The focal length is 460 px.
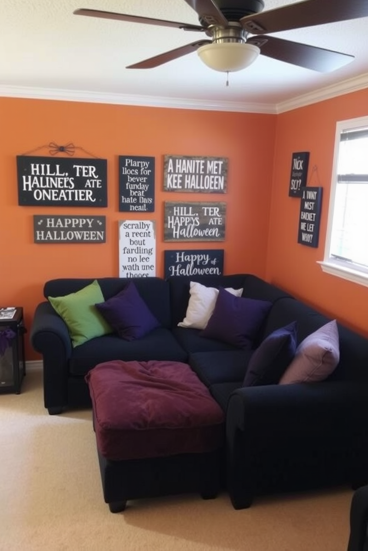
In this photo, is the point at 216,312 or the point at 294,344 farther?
the point at 216,312

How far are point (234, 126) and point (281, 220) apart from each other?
93 cm

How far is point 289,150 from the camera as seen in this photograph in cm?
390

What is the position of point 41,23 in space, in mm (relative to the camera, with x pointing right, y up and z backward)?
(-638, 1131, -2049)

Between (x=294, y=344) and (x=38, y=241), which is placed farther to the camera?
(x=38, y=241)

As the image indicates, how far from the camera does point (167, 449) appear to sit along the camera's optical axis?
229 cm

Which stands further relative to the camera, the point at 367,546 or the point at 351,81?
the point at 351,81

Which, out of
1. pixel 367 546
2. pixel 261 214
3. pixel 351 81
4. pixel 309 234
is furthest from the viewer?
pixel 261 214

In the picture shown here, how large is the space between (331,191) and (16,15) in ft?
7.40

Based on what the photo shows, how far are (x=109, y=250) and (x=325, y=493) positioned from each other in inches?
97.5

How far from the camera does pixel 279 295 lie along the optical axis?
3.59m

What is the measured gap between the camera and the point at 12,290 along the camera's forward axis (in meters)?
3.83

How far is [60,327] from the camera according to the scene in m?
3.24

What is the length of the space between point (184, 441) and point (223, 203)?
2.37m

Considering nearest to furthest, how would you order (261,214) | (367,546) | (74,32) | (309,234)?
(367,546), (74,32), (309,234), (261,214)

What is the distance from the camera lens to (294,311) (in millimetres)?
3230

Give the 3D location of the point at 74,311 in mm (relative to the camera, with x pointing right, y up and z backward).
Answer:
(-822, -272, -3443)

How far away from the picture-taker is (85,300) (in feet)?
11.6

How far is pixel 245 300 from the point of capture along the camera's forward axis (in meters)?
3.59

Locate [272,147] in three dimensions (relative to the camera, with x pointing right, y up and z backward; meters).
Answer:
(0.80, 1.16, -4.16)

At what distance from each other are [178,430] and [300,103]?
2700 mm

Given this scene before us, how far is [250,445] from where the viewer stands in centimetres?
229

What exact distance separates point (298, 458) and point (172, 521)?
0.72 meters
